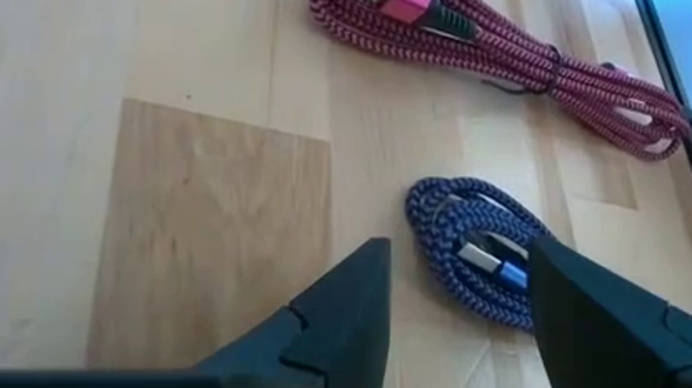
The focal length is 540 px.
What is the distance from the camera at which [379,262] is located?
0.094m

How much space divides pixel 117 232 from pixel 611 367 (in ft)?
0.280

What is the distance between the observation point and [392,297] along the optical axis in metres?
0.127

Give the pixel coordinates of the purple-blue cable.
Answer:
(472, 250)

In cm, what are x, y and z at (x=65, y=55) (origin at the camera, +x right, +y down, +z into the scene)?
(-5.4, -2.7, 11.0)

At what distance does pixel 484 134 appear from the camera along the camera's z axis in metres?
0.164

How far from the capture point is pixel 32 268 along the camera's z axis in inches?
3.76

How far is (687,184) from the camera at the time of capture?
0.221 m

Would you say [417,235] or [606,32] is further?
[606,32]

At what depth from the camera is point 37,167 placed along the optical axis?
10.1cm

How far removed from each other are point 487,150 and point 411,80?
0.032m

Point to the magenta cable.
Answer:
[486,39]

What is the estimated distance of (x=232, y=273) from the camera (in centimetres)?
11.1

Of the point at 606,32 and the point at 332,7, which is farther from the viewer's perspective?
the point at 606,32

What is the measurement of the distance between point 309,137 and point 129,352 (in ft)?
0.195

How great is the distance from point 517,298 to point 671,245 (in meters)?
0.101

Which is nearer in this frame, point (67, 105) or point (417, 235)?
point (67, 105)

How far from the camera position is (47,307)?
0.095 metres

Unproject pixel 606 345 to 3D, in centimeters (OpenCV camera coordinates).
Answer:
(3.5, 2.1, 7.0)
